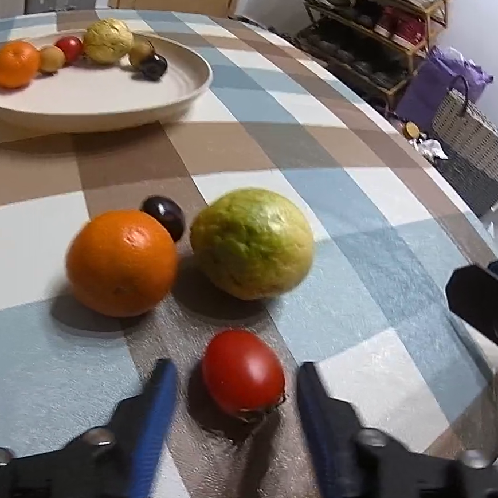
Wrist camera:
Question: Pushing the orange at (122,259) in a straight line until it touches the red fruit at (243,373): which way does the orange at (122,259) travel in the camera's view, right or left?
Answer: right

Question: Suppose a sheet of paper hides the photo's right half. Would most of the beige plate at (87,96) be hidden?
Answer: no

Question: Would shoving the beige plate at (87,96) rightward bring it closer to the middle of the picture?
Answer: yes

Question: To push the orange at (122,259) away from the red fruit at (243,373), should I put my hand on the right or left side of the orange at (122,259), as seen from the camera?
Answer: right

